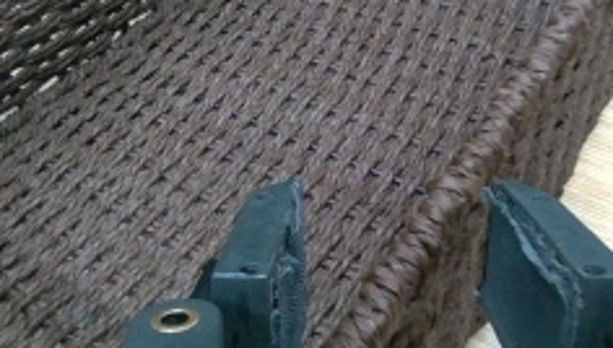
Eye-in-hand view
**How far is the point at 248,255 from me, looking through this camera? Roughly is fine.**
around 3 inches

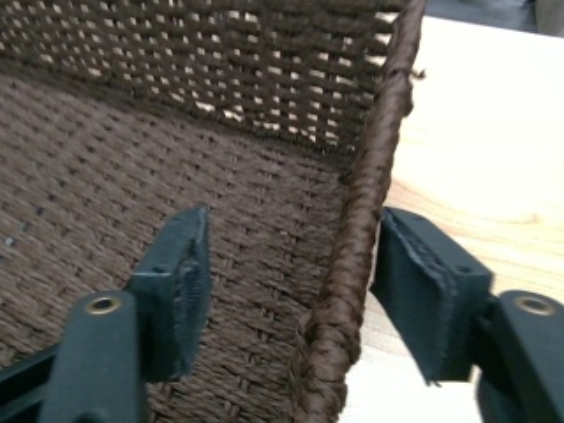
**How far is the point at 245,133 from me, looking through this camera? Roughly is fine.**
around 10 inches

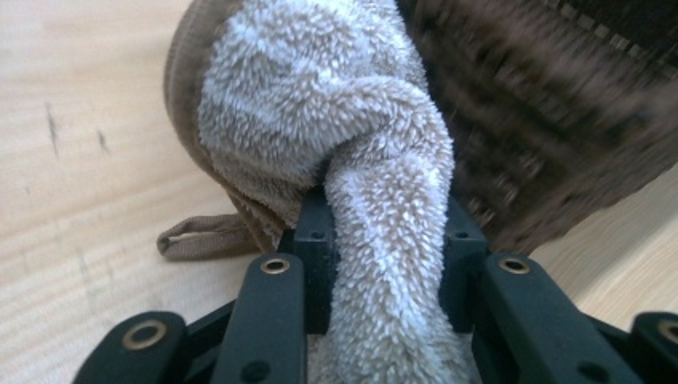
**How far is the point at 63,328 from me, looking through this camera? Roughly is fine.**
around 5 inches

